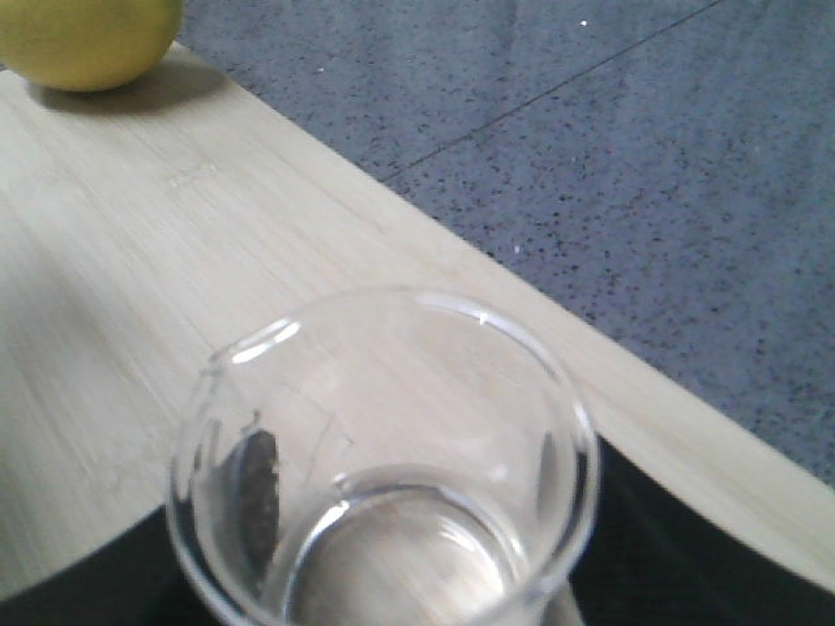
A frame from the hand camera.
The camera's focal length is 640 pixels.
I need to point straight at the lemon. How much left/right, how much up/down? (in cm) Answer: left: 12 and up: 8
How far should the end effector advance along its axis to be level with the lemon? (in cm) Digits only. Answer: 15
